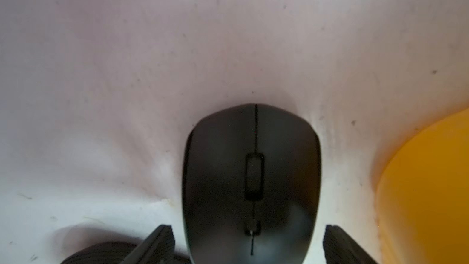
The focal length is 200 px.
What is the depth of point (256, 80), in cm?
8.0
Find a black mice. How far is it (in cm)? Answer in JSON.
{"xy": [251, 173], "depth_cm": 7.6}
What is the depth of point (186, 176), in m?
0.080
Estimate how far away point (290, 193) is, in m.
0.079
